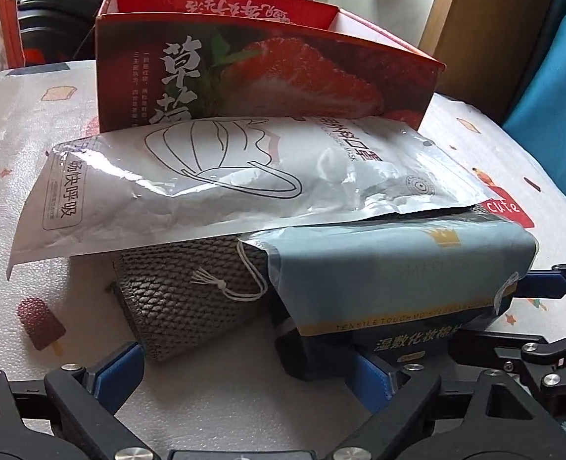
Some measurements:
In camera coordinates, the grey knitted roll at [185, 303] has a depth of 16 cm.
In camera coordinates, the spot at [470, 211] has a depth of 20 cm.
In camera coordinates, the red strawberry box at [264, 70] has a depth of 27 cm.
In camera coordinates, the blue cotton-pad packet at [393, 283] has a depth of 15 cm.
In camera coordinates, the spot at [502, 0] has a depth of 61 cm.
